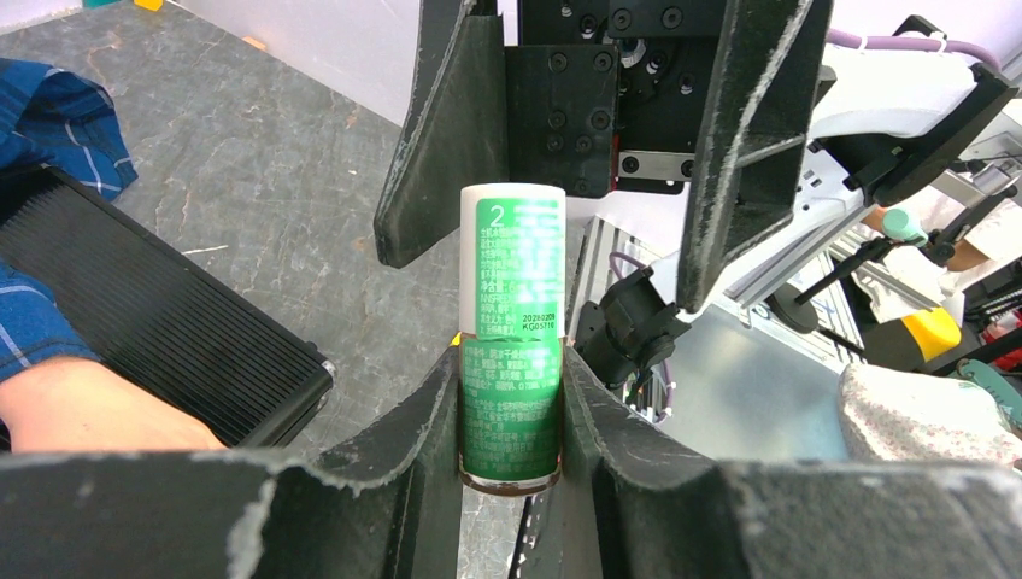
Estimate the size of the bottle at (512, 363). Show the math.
True span ≈ 6.1 cm
Edge pixels: (512, 183), (512, 492)
Apparent span = 492 − 183 = 309 px
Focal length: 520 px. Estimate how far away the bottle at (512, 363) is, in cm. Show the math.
Depth = focal length × true span / apparent span = 520 × 6.1 / 309 = 10.3 cm
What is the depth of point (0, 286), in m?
0.28
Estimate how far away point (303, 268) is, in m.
0.54
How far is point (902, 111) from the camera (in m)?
0.37
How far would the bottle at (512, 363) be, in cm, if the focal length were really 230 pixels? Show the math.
Depth = focal length × true span / apparent span = 230 × 6.1 / 309 = 4.5 cm
